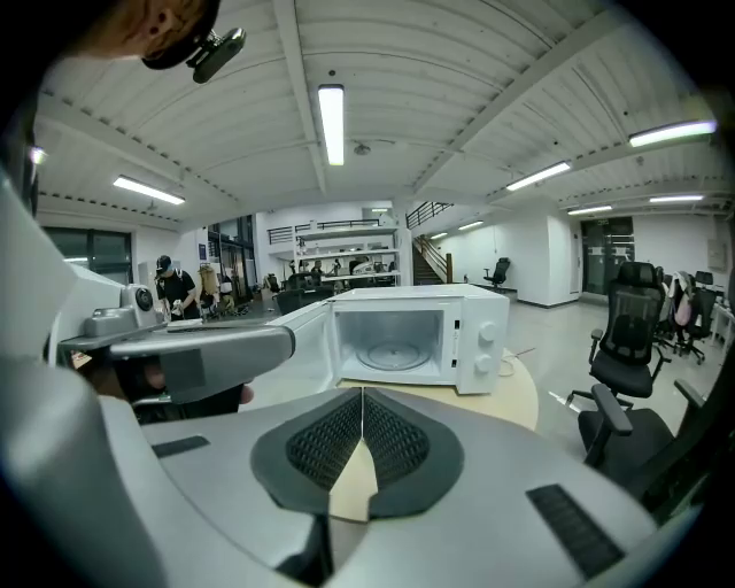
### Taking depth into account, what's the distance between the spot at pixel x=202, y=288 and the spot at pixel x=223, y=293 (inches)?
32.7 inches

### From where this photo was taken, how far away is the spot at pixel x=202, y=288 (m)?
3.473 metres

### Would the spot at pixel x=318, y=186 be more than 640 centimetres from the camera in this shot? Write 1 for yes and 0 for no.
0

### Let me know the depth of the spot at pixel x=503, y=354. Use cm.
53.1 centimetres

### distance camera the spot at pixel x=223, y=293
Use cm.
429.8 centimetres

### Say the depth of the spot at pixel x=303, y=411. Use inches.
2.9 inches

